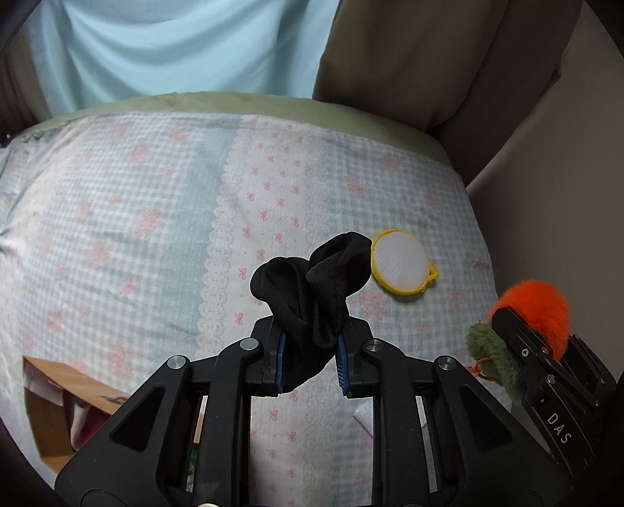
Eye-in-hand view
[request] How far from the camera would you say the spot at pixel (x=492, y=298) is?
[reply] Roughly 36.8 cm from the viewpoint.
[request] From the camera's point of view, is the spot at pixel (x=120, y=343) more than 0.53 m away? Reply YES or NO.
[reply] NO
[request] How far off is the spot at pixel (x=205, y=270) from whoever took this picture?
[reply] I'd estimate 30.4 cm.
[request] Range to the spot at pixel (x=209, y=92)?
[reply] I'd estimate 48.9 cm.
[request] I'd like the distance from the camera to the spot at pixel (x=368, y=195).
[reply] 41.2 cm.
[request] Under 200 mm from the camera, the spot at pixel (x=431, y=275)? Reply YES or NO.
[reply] NO
